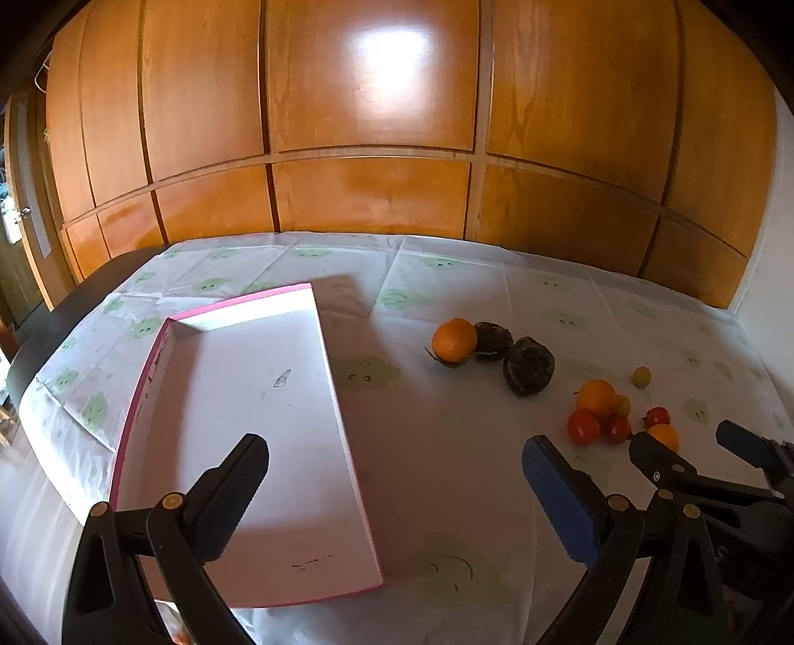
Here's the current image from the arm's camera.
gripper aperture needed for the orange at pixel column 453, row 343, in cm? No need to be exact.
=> About 4 centimeters.
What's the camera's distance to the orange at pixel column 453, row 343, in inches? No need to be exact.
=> Its depth is about 10 inches.
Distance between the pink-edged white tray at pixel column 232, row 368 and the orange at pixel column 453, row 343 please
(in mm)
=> Around 206 millimeters.
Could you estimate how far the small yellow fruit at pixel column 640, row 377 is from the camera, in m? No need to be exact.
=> Around 0.26 meters.
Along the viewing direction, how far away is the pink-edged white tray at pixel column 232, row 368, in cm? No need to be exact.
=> About 26 centimeters.
